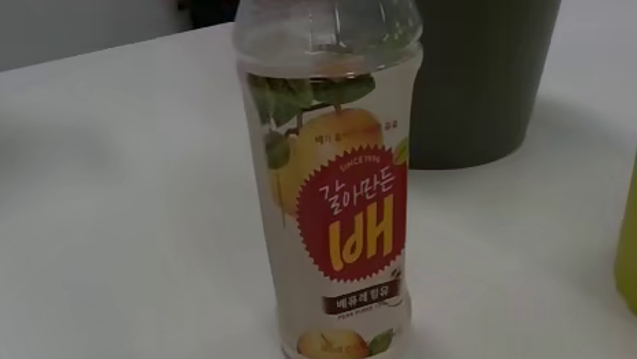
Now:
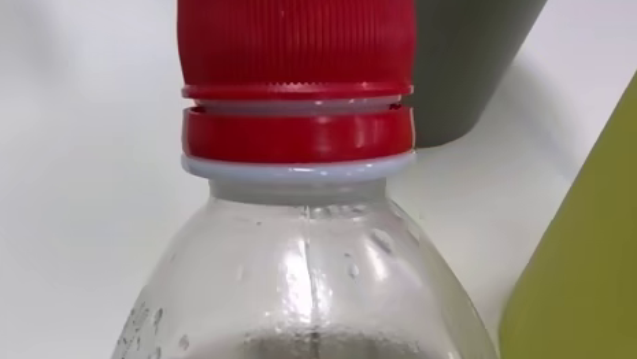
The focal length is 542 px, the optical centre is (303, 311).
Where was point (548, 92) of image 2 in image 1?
[585, 116]
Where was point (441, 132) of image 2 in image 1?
[488, 148]
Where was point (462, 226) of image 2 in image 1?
[537, 216]
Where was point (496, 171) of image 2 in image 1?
[557, 173]
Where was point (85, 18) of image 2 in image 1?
[138, 139]
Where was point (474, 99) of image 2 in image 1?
[514, 109]
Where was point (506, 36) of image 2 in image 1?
[530, 30]
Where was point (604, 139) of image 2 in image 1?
out of view
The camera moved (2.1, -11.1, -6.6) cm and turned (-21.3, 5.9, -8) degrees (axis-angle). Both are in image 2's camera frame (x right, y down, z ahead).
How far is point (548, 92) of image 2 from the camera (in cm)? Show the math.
In image 1: (585, 116)
Lens distortion: small
With the camera's turn undone = (585, 116) rotated by (21.3, -5.9, 8) degrees = (612, -90)
Shift in y = -90 − 92 = -182 px
Pixels from centre = -90 − 311 = -401 px
Depth = (focal length × move down − pixels from centre × move ahead) / shift = (542 × (-11.1) − (-401) × (-6.6)) / (-182) = (-6016.2 − 2646.6) / (-182) = -8662.8 / (-182) = 47.6 cm
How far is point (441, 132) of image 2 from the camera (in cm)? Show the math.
In image 1: (488, 148)
Lens distortion: small
With the camera's turn undone = (488, 148) rotated by (21.3, -5.9, 8) degrees = (497, -70)
Shift in y = -70 − 132 = -202 px
Pixels from centre = -70 − 311 = -381 px
Depth = (focal length × move down − pixels from centre × move ahead) / shift = (542 × (-11.1) − (-381) × (-6.6)) / (-202) = (-6016.2 − 2514.6) / (-202) = -8530.8 / (-202) = 42.2 cm
